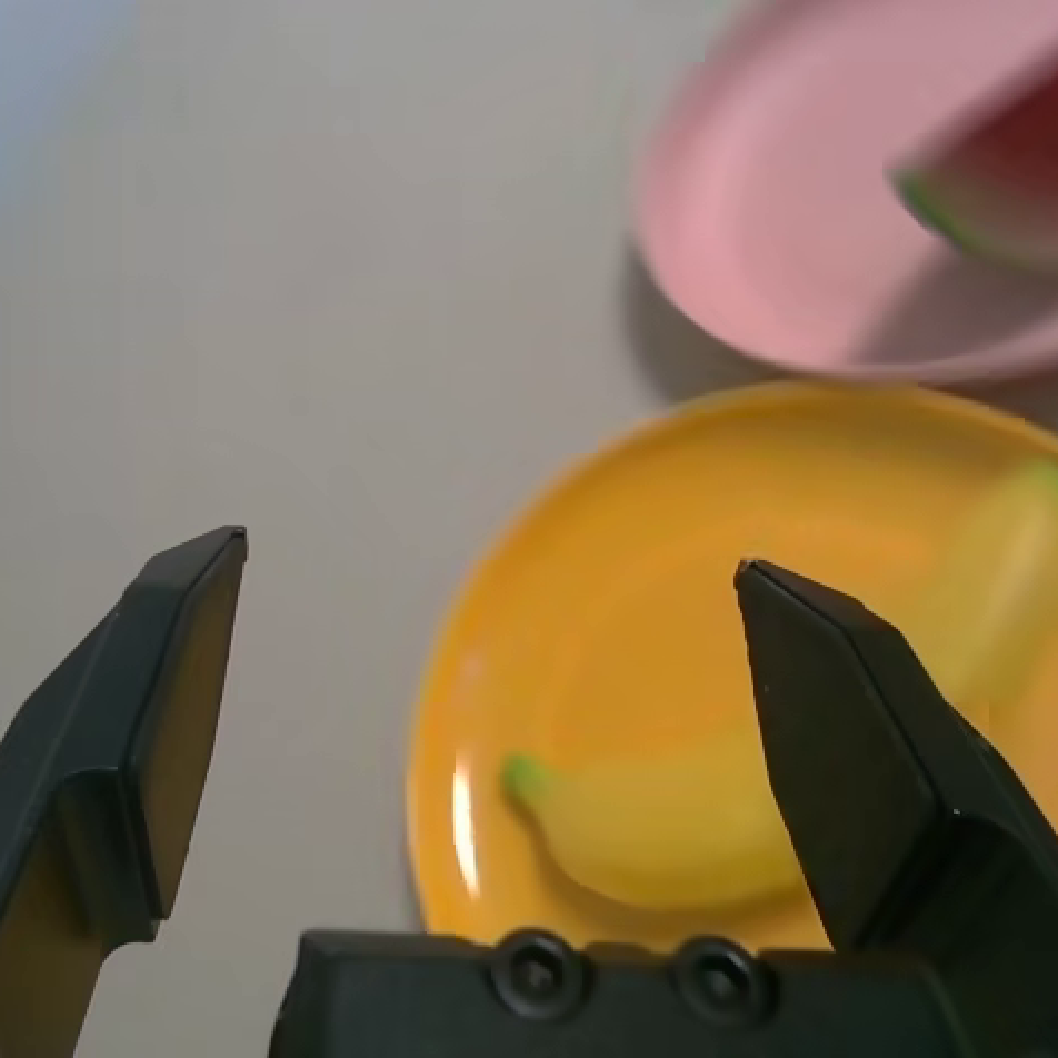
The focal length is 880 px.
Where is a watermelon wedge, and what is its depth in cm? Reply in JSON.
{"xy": [1030, 185], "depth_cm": 20.1}
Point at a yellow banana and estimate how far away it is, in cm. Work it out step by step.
Location: (683, 830)
Edge pixels: (644, 763), (660, 907)
Span in pixels = sqrt((660 - 644)**2 + (907 - 763)**2) = 145 px
Real span ~ 3.5 cm
Depth = focal length * real span / span in pixels = 880 * 3.5 / 145 = 21.2 cm
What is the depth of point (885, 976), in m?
0.061
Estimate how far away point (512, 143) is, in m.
0.377
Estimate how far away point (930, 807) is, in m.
0.078
